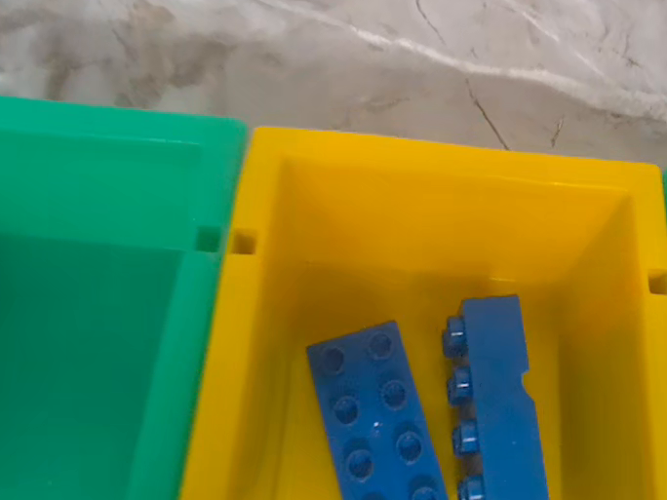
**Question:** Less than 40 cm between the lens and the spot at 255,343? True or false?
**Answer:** true

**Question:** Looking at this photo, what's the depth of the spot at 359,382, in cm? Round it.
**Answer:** Close to 22 cm.

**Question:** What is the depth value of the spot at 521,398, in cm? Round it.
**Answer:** Its depth is about 20 cm.

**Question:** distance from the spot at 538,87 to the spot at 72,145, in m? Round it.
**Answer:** Best guess: 0.19 m.

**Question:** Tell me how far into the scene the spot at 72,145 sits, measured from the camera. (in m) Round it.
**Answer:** About 0.19 m.

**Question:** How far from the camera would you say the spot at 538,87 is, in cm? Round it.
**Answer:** 28 cm or so.

